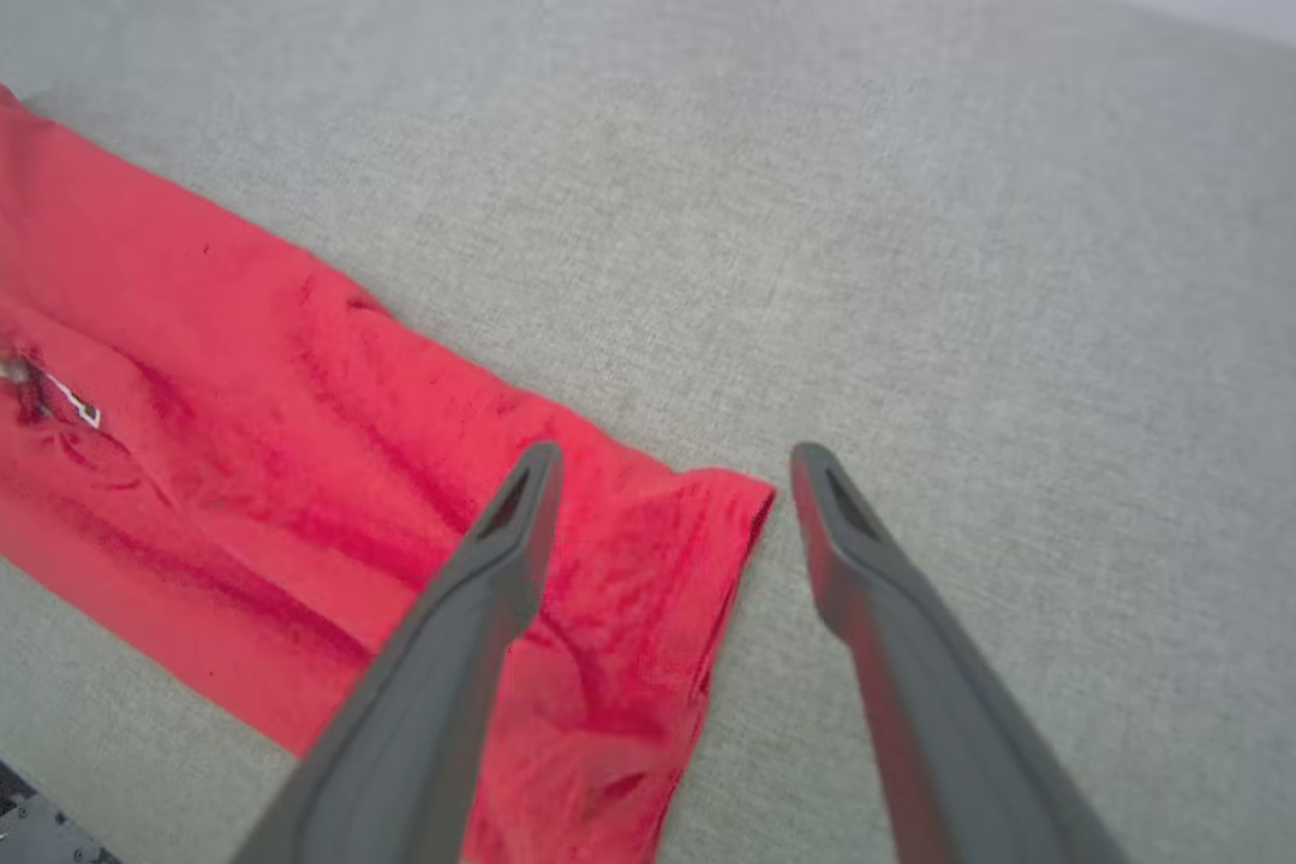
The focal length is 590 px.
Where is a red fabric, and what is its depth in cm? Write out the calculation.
Location: (240, 520)
Edges: (192, 686), (390, 316)
Span in the image = sqrt((390 - 192)**2 + (686 - 316)**2) = 420 px
Real span ~ 13.1 cm
Depth = focal length * real span / span in the image = 590 * 13.1 / 420 = 18.4 cm
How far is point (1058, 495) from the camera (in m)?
0.178
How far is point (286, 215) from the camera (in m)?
0.238
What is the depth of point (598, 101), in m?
0.250
